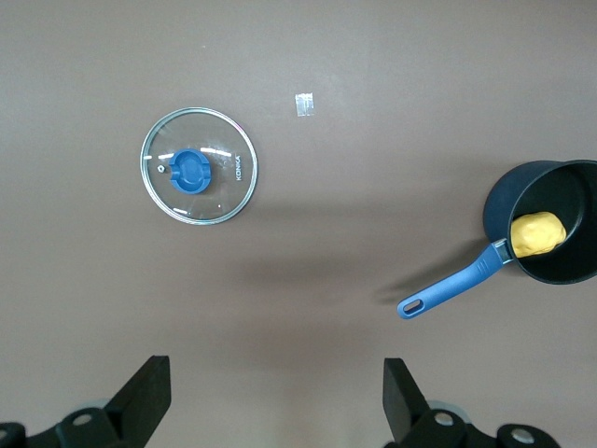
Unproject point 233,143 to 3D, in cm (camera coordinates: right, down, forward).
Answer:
(-9.9, -12.3, 52.6)

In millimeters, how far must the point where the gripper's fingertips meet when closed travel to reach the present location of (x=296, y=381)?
500

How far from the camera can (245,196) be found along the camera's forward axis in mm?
543

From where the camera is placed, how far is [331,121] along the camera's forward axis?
1.711 ft

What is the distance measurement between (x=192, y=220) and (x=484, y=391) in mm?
573

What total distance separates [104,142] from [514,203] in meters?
0.580

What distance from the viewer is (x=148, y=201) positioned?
55.0 centimetres

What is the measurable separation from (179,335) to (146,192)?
24.2 cm

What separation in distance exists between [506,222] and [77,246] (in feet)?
2.082

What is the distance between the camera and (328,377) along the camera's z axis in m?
0.620

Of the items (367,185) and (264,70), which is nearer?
(264,70)

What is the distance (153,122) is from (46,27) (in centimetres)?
18.5

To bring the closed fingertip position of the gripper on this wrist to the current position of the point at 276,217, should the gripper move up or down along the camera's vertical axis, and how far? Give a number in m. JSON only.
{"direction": "up", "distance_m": 0.079}

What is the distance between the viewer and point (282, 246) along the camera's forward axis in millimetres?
566

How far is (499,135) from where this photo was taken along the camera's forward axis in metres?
0.526

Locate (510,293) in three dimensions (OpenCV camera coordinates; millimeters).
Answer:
(341, 107, 584)

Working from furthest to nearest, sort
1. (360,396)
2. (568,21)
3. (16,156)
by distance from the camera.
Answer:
1. (360,396)
2. (16,156)
3. (568,21)

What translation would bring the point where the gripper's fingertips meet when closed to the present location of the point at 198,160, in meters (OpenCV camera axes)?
(-0.129, -0.154, 0.323)

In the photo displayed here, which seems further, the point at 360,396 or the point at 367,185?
the point at 360,396

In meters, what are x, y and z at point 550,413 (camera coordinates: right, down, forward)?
(0.441, 0.328, 0.634)

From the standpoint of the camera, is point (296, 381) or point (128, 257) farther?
point (296, 381)

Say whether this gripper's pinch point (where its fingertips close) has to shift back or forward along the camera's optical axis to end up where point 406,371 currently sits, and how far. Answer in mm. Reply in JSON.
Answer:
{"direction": "back", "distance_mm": 30}

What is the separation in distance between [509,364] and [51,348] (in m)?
0.781

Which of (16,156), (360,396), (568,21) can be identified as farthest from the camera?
(360,396)

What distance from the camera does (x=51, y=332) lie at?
0.602 m

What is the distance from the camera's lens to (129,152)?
53.3 cm

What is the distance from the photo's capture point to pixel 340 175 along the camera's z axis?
540 millimetres
